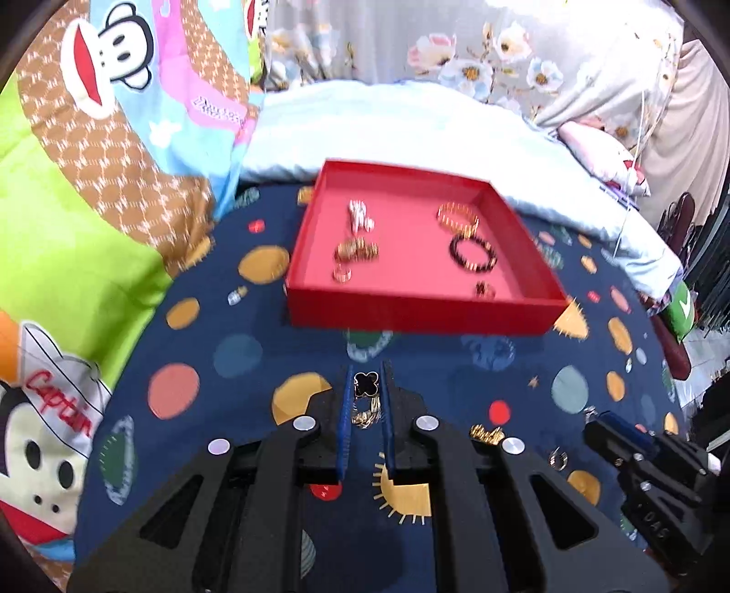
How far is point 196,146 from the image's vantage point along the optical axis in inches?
12.18

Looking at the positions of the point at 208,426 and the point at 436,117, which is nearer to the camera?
the point at 208,426

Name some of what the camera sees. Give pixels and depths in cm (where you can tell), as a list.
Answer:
- black clover pendant (366,384)
- cartoon quilt (91,219)
- red tray (411,314): 20.6 cm
- pale blue blanket (411,132): 51.2 cm
- dark bead bracelet (472,253)
- gold bangle (457,217)

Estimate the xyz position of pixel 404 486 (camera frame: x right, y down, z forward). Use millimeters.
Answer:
(25, 121, 149)

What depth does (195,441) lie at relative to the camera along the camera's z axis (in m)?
0.147

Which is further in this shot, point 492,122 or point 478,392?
point 492,122

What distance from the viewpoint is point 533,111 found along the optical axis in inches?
33.02

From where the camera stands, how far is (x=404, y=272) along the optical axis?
10.93 inches

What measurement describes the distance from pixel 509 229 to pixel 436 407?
23.8 cm

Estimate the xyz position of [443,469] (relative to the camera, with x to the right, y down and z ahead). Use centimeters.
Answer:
(1.9, 4.3, 5.9)

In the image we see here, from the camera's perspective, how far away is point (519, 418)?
0.184 m

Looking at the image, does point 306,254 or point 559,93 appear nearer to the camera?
point 306,254

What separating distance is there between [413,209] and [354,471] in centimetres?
31.4

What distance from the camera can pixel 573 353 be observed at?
0.742 ft

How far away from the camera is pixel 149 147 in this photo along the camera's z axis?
10.01 inches

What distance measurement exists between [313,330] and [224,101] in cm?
48.9

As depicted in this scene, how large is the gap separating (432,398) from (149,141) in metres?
0.456

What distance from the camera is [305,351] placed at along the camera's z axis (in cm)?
20.6
